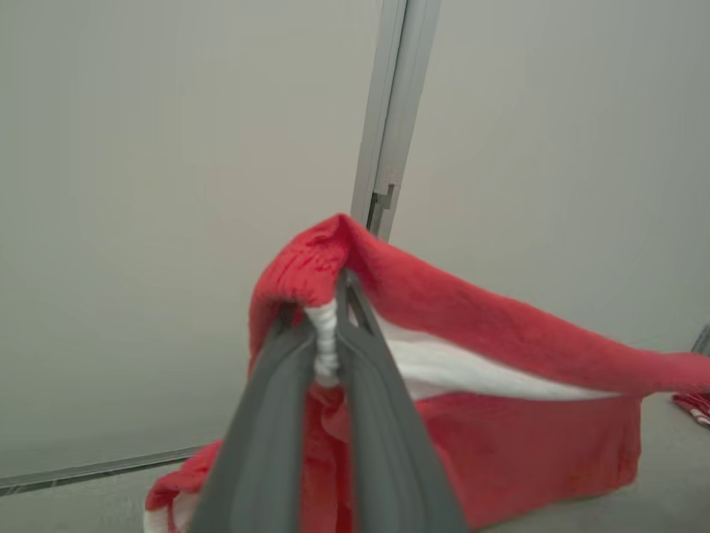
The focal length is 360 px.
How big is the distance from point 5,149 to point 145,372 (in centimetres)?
26.2

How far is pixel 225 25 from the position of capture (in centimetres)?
28.7

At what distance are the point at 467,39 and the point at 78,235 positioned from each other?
426 mm

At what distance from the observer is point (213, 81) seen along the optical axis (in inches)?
11.80

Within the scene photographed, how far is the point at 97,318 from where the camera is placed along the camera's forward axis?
0.355 m

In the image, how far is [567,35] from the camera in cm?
40.3

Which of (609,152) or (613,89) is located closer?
(613,89)

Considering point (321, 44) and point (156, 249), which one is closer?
point (321, 44)

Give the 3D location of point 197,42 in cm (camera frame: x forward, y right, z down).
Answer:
(28.4, -12.9, -18.5)

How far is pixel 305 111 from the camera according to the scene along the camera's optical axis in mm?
345

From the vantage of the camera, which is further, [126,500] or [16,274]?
[16,274]

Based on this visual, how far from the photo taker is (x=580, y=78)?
17.31 inches

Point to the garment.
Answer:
[512, 333]

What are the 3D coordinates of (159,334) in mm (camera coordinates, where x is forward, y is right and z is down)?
(390, -216, 75)

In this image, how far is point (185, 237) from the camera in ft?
1.173

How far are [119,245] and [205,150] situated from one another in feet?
0.408

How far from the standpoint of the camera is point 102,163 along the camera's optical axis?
0.973 feet

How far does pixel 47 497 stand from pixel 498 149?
526 millimetres
